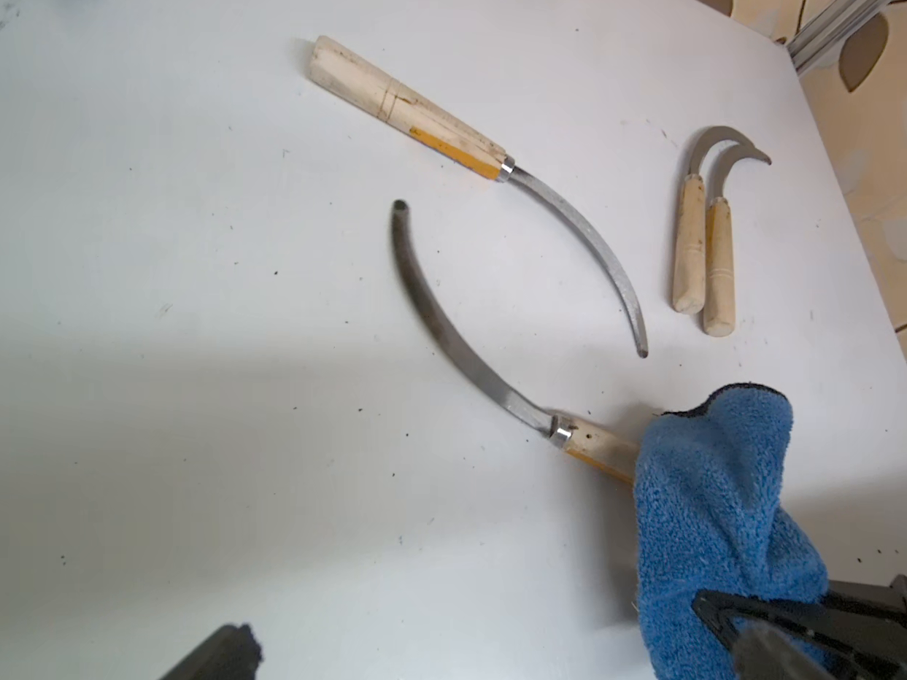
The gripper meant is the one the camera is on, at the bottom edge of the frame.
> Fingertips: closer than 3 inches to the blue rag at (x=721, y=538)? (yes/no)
no
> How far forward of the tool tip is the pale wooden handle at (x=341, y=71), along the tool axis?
That'd be 27.1 centimetres.
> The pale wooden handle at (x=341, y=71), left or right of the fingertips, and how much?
9.3 centimetres to the left or so.
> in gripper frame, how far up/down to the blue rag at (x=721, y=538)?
You'd move 8.3 centimetres down.
